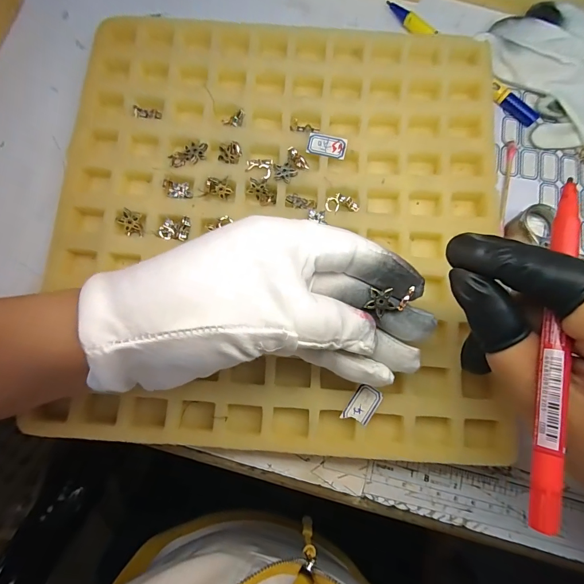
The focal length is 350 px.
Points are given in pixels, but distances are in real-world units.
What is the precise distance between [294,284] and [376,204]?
0.11m

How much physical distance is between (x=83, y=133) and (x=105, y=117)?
1.9 centimetres

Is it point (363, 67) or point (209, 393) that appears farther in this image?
point (363, 67)

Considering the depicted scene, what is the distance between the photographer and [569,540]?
0.645 feet

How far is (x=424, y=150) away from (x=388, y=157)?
22 mm

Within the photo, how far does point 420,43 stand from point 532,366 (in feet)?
0.70

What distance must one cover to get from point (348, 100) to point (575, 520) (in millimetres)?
283

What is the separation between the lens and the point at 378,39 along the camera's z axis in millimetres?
231

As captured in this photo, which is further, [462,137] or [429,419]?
[462,137]

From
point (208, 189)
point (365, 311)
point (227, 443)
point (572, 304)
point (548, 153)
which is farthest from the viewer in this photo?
point (548, 153)

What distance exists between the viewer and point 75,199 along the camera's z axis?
21.1 centimetres

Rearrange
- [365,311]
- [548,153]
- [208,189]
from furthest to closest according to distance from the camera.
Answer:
[548,153] → [208,189] → [365,311]

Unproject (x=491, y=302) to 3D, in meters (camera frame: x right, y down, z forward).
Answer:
(0.078, 0.004, 0.138)

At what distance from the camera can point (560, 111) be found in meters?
0.24

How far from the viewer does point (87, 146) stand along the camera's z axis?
8.61 inches

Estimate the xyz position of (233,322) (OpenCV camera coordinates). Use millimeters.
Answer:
(-21, 11, 126)

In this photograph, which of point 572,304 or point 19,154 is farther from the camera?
point 19,154

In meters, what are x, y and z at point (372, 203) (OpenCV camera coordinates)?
(0.050, -0.055, 0.219)

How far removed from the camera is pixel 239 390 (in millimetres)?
193

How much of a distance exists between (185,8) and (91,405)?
0.936 ft

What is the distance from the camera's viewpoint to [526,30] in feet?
0.81

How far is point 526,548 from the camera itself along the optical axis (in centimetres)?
19.7

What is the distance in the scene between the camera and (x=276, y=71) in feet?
0.75
